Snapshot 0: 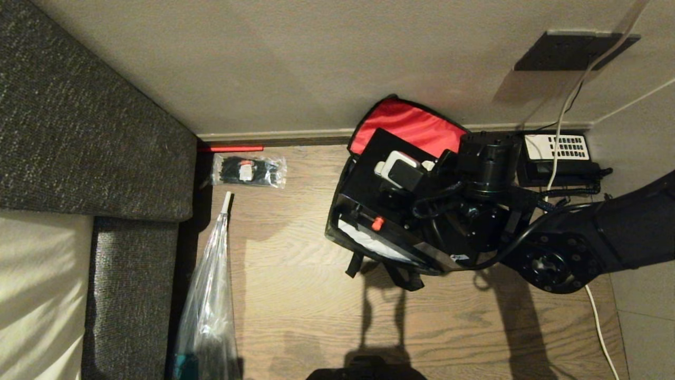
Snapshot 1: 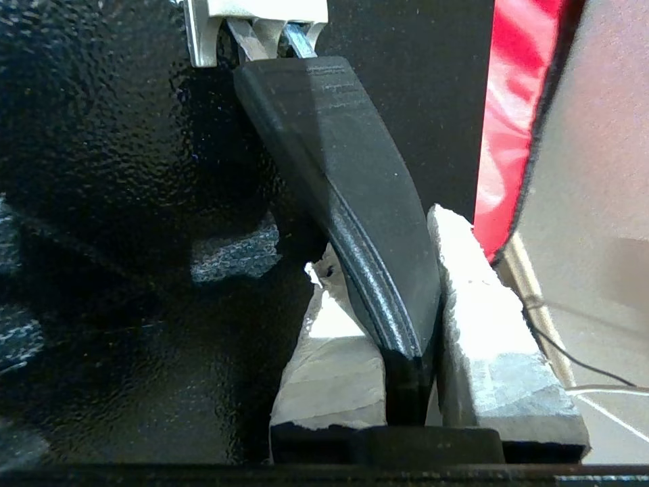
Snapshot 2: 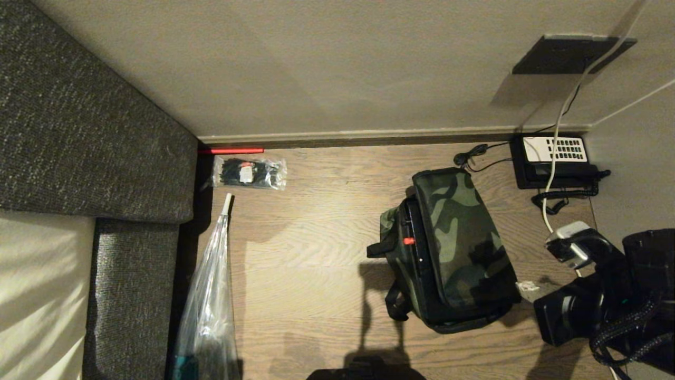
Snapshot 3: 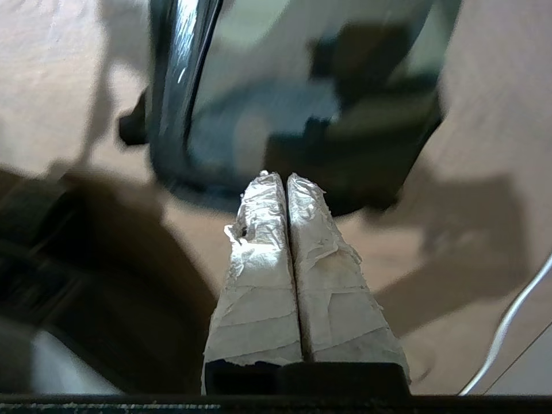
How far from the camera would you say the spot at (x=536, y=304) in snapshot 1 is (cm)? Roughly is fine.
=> 52
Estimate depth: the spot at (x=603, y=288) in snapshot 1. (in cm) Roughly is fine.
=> 39
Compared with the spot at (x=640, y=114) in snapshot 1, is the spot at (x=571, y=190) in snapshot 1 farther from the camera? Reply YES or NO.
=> YES
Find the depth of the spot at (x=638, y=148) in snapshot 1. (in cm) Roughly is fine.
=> 27
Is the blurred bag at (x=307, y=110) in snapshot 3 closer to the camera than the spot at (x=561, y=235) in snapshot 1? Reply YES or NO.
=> YES
